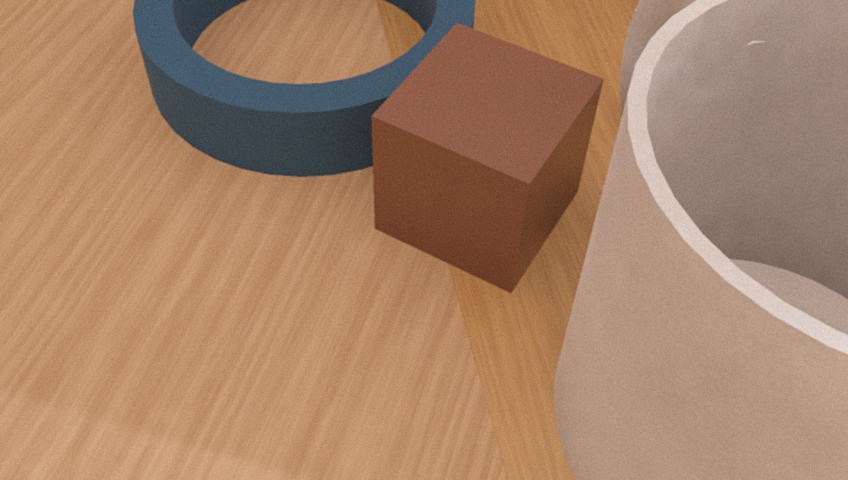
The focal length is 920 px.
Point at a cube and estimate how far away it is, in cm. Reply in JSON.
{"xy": [481, 153], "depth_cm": 20.5}
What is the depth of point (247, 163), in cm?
25.3
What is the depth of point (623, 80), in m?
0.225
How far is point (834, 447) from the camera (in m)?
0.133
